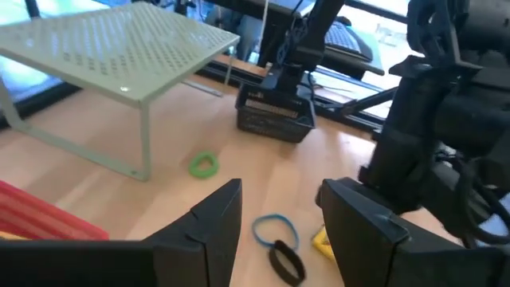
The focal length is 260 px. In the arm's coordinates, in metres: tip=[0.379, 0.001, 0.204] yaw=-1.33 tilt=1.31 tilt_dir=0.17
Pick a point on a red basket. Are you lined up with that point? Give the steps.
Red basket: pixel (33, 219)
Where the gripper would land if lowered vertically: below the image
Offset right in the image ≈ -0.183 m
Offset up in the image ≈ 0.077 m
Image right, in the arm's axes = (cos(yaw), sin(yaw)) = (cos(-1.33), sin(-1.33)) = (0.238, -0.971)
Image up, in the arm's axes = (-sin(yaw), cos(yaw)) = (0.971, 0.238)
Move = offset right × image right + offset up × image up = -0.183 × (0.238, -0.971) + 0.077 × (0.971, 0.238) = (0.031, 0.196) m
Goal = tip + move = (0.379, 0.001) + (0.031, 0.196) = (0.410, 0.197) m
Length of the move = √(0.031² + 0.196²) = 0.198 m
Lined up (within 0.02 m)? 0.198 ≥ 0.02, so no
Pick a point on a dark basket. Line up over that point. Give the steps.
Dark basket: pixel (291, 124)
Where the gripper would land if lowered vertically: below the image
Offset right in the image ≈ 0.091 m
Offset up in the image ≈ 0.328 m
Image right, in the arm's axes = (cos(yaw), sin(yaw)) = (cos(-1.33), sin(-1.33)) = (0.238, -0.971)
Image up, in the arm's axes = (-sin(yaw), cos(yaw)) = (0.971, 0.238)
Move = offset right × image right + offset up × image up = 0.091 × (0.238, -0.971) + 0.328 × (0.971, 0.238) = (0.340, -0.010) m
Goal = tip + move = (0.379, 0.001) + (0.340, -0.010) = (0.719, -0.009) m
Length of the move = √(0.340² + (-0.010)²) = 0.340 m
Lined up before the move (within 0.02 m)? 0.340 ≥ 0.02, so no
